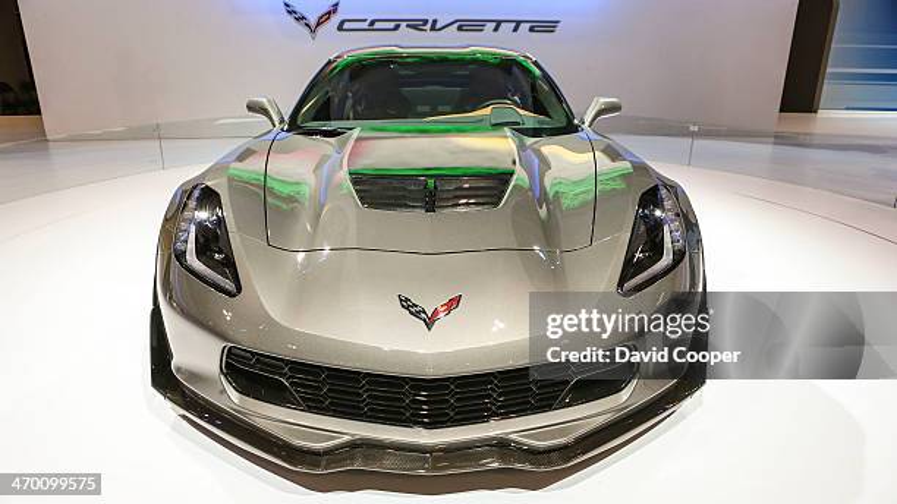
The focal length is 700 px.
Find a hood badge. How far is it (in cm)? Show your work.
Position in the image: (422, 312)
Opposite edges: (405, 309), (459, 305)
Size in pixels = sqrt((459 - 405)**2 + (309 - 305)**2) = 54 px
Actual size ~ 16.3 cm
Depth = focal length * actual size / size in pixels = 700 * 16.3 / 54 = 211.3 cm
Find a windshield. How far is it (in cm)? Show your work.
Position in the image: (431, 94)
Opposite edges: (305, 94), (563, 100)
Size in pixels = sqrt((563 - 305)**2 + (100 - 94)**2) = 258 px
Actual size ~ 148.6 cm
Depth = focal length * actual size / size in pixels = 700 * 148.6 / 258 = 403.2 cm
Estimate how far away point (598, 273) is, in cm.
223.6
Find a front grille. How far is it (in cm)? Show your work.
Position in the image: (419, 391)
Opposite edges: (226, 377), (622, 388)
Size in pixels = sqrt((622 - 226)**2 + (388 - 377)**2) = 396 px
Actual size ~ 119.0 cm
Depth = focal length * actual size / size in pixels = 700 * 119.0 / 396 = 210.4 cm
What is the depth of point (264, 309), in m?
2.138
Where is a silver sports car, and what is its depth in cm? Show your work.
Position in the image: (415, 271)
Opposite edges: (151, 315), (696, 232)
Size in pixels = sqrt((696 - 151)**2 + (315 - 232)**2) = 551 px
Actual size ~ 179.7 cm
Depth = focal length * actual size / size in pixels = 700 * 179.7 / 551 = 228.3 cm
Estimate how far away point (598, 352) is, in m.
2.128
